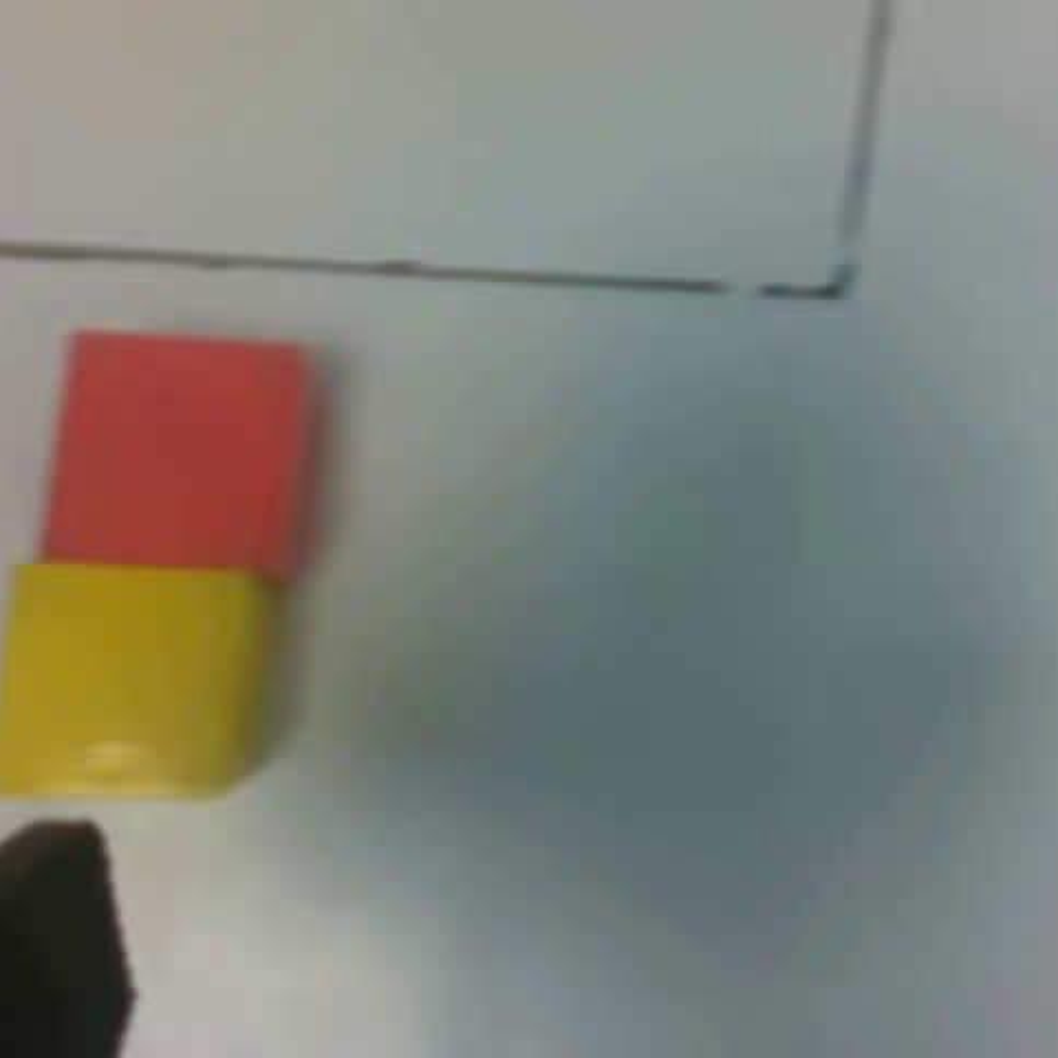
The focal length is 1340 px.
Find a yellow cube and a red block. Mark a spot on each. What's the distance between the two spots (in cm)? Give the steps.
Yellow cube: at (135, 666), depth ~ 23.4 cm
Red block: at (184, 430), depth ~ 25.0 cm
Gap in the image plane ~ 4.2 cm
Depth gap = 25.0 - 23.4 = 1.6 cm
Total distance = sqrt(gap in the image plane**2 + depth gap**2) = sqrt(4.2**2 + 1.6**2) = 4.5 cm
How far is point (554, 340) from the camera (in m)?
0.282
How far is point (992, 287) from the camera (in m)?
0.291
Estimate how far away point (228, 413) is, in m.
0.251
